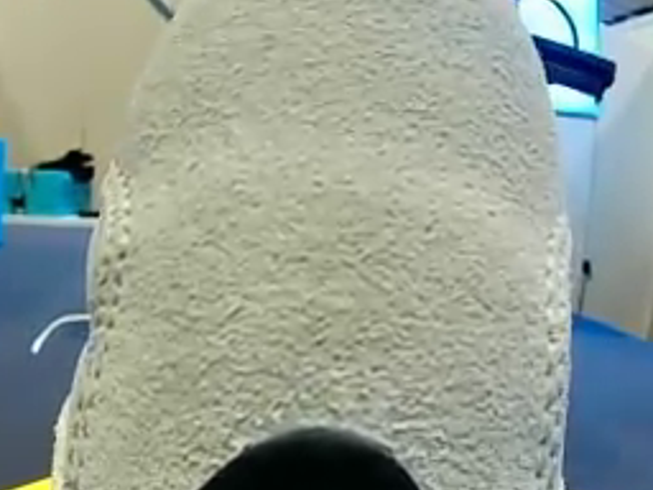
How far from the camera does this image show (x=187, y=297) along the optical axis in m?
0.060

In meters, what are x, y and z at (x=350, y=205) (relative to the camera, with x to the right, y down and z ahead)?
(0.003, -0.005, 0.063)

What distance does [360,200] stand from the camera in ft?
0.206

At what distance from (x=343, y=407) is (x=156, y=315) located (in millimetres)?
24

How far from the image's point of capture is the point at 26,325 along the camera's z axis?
0.999ft

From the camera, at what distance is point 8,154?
2261mm

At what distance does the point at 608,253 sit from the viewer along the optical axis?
2634 mm

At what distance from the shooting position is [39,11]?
2.231 m

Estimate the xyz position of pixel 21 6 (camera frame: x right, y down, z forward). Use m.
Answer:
(-1.514, -1.240, 2.230)

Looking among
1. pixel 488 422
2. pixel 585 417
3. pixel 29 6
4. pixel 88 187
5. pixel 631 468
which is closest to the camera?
pixel 488 422

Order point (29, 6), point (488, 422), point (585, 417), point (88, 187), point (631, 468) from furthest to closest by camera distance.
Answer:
point (29, 6) → point (88, 187) → point (585, 417) → point (631, 468) → point (488, 422)

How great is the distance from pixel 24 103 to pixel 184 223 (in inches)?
106.36

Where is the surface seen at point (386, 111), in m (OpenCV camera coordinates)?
(0.008, -0.017, 0.067)

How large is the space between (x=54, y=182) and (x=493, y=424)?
6.340 feet

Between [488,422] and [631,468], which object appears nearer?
[488,422]

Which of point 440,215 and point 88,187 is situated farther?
point 88,187

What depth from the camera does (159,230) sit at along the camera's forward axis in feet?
0.205

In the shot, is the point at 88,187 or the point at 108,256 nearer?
the point at 108,256

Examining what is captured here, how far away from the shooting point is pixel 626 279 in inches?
105.23

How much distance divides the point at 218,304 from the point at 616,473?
0.653 ft

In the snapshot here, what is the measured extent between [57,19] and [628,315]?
3386mm

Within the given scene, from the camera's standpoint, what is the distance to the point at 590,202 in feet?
8.492

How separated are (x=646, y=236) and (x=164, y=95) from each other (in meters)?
3.195
